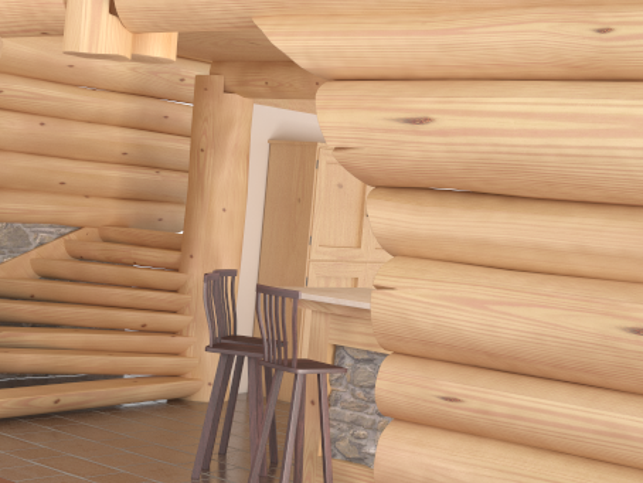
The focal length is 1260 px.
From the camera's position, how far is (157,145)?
12.3 m

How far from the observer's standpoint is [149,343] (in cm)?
1095

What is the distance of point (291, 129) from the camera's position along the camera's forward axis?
12.1m

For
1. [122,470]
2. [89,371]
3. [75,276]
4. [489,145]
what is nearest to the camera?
[489,145]

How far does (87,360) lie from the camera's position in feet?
33.9

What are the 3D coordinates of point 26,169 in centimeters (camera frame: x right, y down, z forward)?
(-264, -65, 1109)

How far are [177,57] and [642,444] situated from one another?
27.6 ft

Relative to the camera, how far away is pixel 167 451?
890 centimetres

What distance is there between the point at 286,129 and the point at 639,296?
23.6ft

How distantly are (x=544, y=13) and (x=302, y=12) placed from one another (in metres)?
1.38

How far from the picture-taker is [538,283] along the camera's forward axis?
5.43 m

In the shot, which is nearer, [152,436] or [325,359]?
[325,359]

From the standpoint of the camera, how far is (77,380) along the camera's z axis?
38.3ft

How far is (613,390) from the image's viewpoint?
5298 mm

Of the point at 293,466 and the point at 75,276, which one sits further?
the point at 75,276

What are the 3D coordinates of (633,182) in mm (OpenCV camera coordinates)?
(1257, -241, 5140)

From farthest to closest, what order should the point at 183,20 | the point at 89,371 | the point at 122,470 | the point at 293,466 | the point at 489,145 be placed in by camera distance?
the point at 89,371 → the point at 293,466 → the point at 122,470 → the point at 183,20 → the point at 489,145

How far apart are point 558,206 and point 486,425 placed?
1.01 m

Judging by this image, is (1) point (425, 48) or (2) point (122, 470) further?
(2) point (122, 470)

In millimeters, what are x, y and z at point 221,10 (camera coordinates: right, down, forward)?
(-534, -1235, 6671)

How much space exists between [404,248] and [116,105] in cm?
650

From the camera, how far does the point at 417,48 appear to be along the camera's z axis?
5856 millimetres

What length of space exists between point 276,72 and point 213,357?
8.52 ft
